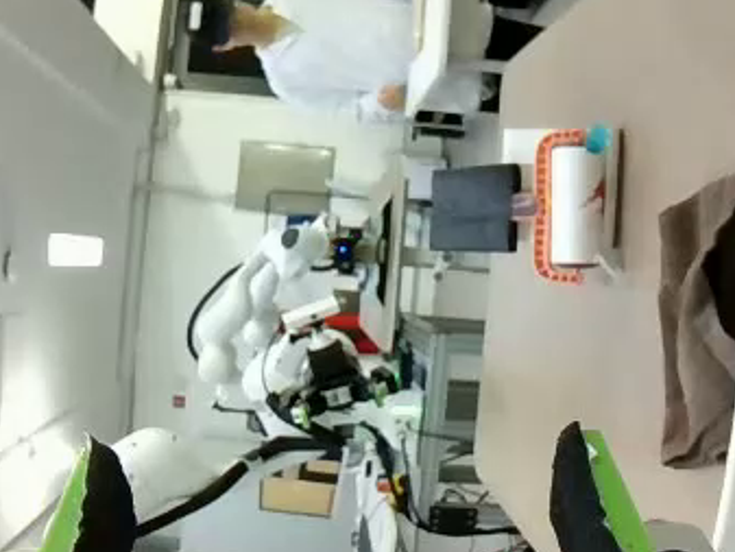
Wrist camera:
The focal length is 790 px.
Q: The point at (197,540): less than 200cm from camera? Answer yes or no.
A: no
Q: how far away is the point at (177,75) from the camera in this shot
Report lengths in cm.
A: 567.0cm
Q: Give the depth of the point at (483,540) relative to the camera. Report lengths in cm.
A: 249.4cm
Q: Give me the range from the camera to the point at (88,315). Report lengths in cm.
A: 472.4cm
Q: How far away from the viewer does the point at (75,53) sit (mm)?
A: 4049mm
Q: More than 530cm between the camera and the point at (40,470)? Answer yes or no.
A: no
